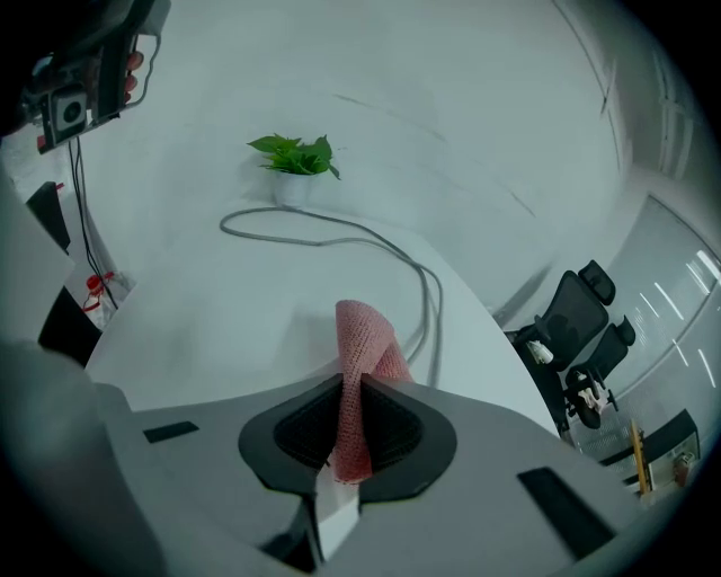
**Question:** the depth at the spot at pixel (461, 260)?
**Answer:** ~0.725 meters

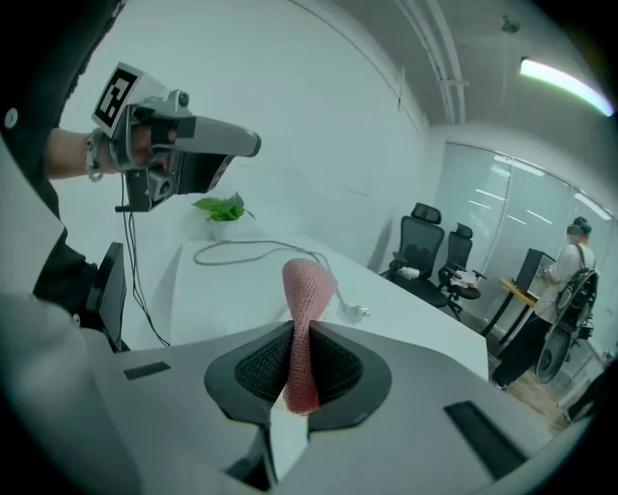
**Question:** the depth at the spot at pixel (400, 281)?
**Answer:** ~1.190 meters

